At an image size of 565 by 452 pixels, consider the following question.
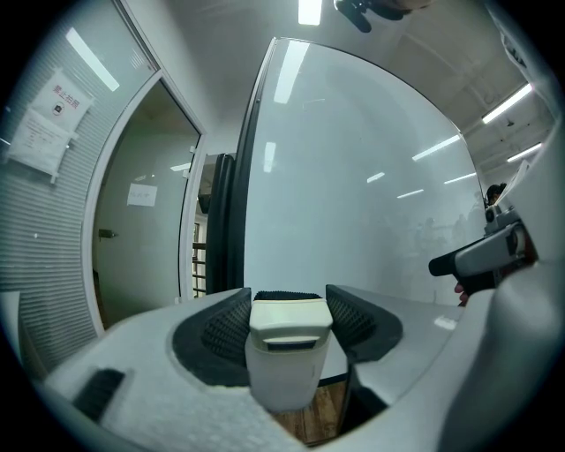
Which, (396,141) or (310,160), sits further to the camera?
(396,141)

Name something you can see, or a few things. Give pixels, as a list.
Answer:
- white eraser [290,349]

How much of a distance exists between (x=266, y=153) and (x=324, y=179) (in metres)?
0.080

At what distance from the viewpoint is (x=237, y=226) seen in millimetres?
137

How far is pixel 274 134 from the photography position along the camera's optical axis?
15.7cm

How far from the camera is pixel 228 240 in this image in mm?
131

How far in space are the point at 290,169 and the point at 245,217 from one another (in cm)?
7.8

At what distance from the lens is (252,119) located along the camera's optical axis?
0.154 meters

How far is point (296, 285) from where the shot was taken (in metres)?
0.140

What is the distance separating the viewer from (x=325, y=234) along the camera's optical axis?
0.494ft

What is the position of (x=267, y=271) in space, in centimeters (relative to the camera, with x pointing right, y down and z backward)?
(-2.0, 5.0, -13.8)

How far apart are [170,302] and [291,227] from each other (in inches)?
66.11

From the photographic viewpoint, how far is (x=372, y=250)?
6.16 inches

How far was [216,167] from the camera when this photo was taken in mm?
133

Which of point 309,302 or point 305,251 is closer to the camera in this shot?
point 309,302

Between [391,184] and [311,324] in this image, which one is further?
[391,184]

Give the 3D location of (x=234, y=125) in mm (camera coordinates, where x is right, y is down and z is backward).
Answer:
(-700, -1376, -1517)

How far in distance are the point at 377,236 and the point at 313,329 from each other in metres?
0.152
